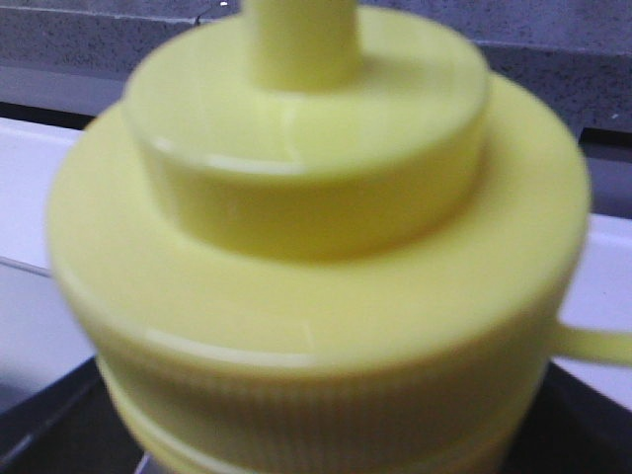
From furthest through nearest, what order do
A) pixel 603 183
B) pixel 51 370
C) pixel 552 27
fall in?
pixel 603 183 > pixel 552 27 > pixel 51 370

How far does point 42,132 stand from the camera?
0.399 metres

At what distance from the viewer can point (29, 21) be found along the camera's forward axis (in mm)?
343

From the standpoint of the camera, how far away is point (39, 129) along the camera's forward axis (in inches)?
15.87

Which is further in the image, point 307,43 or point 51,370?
point 51,370

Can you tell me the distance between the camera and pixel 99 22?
0.320 metres

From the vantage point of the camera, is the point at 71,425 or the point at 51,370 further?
the point at 51,370

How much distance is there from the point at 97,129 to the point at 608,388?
226mm

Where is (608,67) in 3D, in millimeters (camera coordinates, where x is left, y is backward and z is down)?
(-141, -233, -75)

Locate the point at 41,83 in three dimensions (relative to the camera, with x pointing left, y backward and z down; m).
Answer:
(0.216, -0.392, -0.114)

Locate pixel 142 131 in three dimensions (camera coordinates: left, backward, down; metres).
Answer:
(0.016, -0.047, -0.009)

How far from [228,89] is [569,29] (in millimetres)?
263

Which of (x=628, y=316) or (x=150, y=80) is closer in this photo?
(x=150, y=80)

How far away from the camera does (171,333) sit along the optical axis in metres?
0.042

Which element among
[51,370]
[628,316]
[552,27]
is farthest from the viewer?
[552,27]

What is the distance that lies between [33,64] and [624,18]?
1.300 ft

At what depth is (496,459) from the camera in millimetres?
71

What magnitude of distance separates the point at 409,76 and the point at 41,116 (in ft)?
1.470

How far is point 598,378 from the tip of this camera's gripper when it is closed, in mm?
157

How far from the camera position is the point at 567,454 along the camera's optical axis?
76mm

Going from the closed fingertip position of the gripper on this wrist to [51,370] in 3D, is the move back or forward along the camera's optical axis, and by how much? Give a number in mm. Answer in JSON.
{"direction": "forward", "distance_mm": 73}

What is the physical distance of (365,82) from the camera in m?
0.051

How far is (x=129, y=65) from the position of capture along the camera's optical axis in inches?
13.17

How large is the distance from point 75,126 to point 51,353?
0.271 meters

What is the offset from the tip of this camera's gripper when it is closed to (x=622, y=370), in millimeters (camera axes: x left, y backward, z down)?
(-131, -96, 31)

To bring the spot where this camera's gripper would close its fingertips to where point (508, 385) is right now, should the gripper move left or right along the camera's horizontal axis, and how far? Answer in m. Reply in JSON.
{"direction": "right", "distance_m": 0.019}

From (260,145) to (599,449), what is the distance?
63mm
